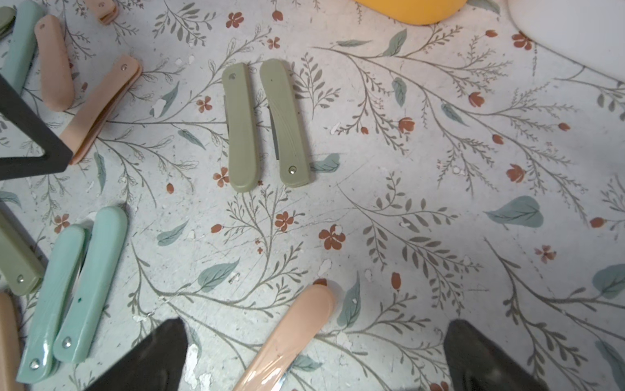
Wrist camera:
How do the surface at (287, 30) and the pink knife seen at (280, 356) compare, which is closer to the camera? the pink knife seen at (280, 356)
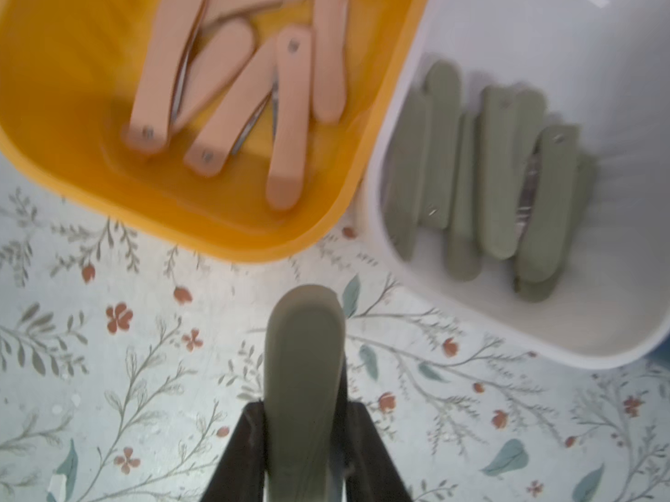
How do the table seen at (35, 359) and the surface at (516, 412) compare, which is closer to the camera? the table seen at (35, 359)
